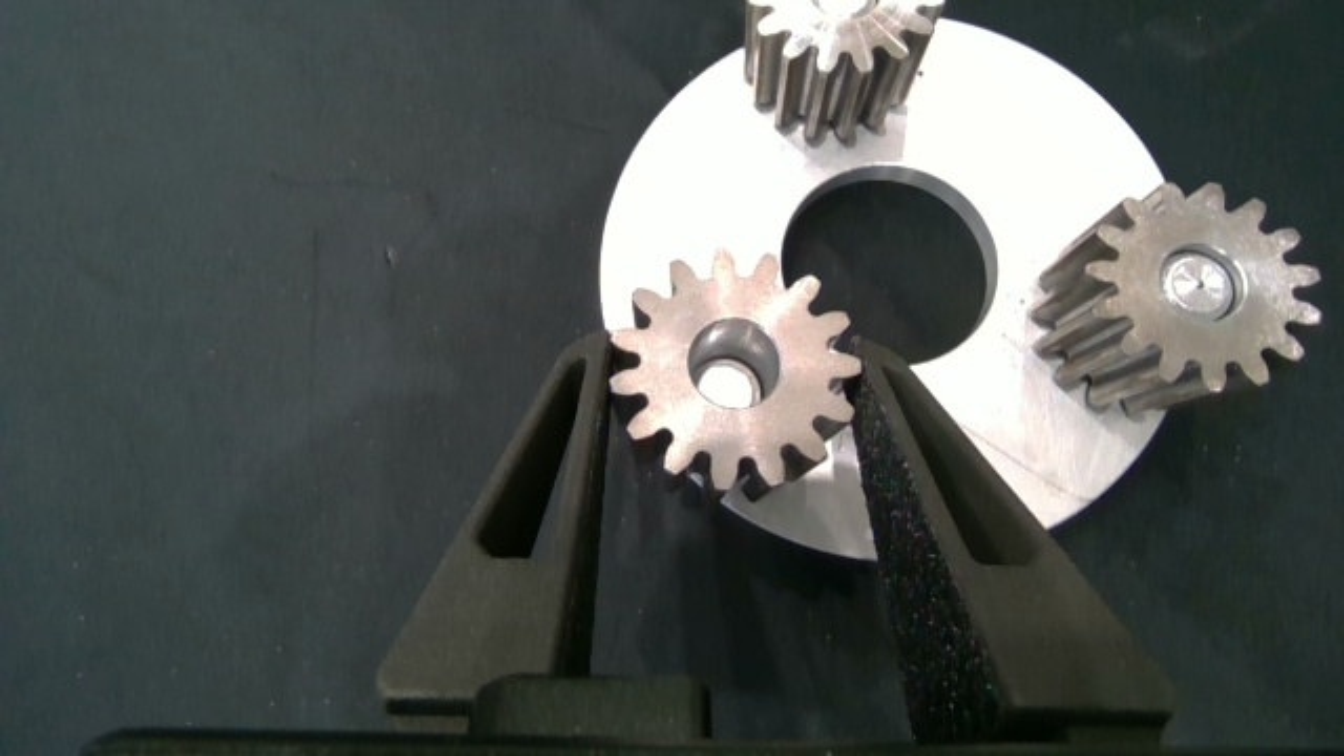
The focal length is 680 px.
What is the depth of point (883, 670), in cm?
15.4
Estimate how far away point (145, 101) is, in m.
0.198
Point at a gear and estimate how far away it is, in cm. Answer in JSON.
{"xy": [1168, 305], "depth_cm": 13.3}
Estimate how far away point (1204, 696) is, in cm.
15.0
